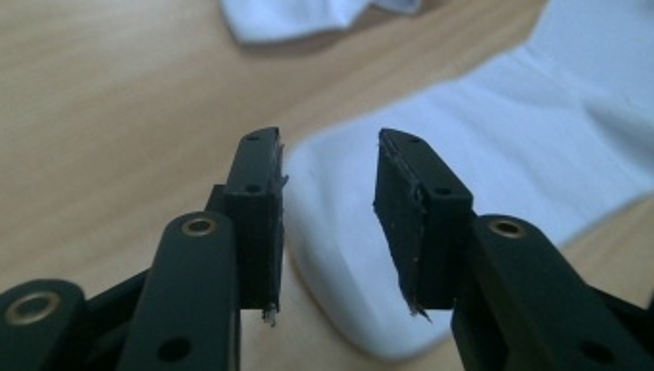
point [593, 37] depth value: 22.1 cm
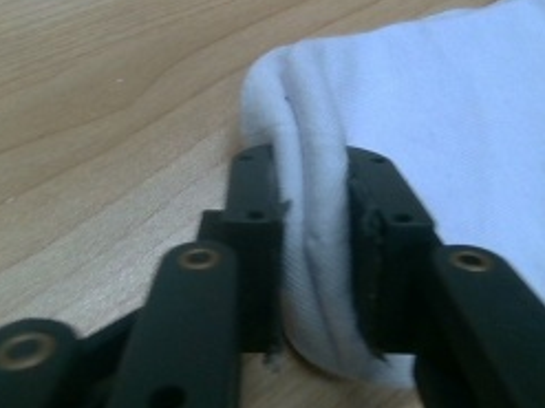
point [537, 12] depth value: 15.9 cm
